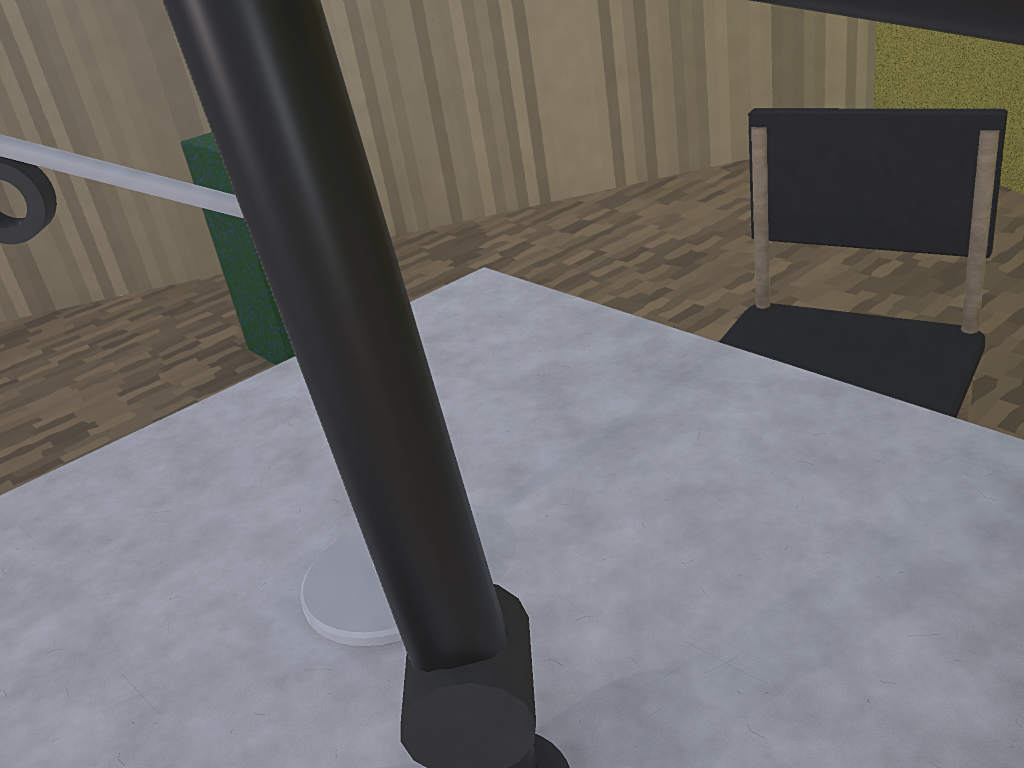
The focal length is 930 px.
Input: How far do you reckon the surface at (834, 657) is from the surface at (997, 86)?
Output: About 3.32 m.
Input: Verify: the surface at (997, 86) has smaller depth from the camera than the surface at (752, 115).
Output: No.
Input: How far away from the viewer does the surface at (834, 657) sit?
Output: About 0.62 m.
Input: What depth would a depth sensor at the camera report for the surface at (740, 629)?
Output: About 0.66 m.
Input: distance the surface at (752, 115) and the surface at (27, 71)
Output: About 2.82 m.
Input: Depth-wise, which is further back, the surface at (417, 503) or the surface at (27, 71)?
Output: The surface at (27, 71).
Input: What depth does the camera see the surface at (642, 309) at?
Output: About 2.98 m.
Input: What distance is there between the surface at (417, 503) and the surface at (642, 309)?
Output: About 2.63 m.
